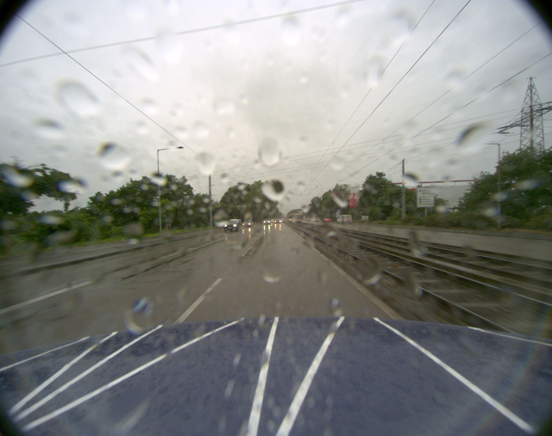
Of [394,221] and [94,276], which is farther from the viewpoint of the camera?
[394,221]

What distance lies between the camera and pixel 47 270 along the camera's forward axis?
6831mm

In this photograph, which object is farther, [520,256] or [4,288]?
[520,256]

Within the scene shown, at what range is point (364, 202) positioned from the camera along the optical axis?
59200 mm

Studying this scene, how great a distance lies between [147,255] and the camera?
9695mm

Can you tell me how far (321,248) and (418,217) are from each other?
36.4 m

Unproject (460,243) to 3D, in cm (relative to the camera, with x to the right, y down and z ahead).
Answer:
(1136, 144, 1199)

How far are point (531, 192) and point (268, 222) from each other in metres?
43.0

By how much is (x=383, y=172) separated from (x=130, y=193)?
58.7 metres

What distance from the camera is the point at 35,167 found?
8.94 m

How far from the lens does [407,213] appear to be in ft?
127

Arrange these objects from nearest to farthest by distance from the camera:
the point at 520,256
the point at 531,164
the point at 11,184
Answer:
the point at 520,256, the point at 11,184, the point at 531,164

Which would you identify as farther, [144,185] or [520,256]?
[144,185]

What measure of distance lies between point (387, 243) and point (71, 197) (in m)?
19.1

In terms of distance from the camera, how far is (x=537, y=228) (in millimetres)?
16443

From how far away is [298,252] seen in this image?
9.34 m

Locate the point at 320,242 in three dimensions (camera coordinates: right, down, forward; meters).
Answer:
(3.04, 1.54, 13.59)

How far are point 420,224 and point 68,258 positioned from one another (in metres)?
38.1

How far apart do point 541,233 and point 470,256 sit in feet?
52.3

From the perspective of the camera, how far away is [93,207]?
74.5 feet

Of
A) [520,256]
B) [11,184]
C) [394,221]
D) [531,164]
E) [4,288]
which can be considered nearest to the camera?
[4,288]

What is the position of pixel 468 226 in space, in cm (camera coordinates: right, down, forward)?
(2161, 68, 2184)

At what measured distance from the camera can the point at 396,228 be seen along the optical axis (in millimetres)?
29756
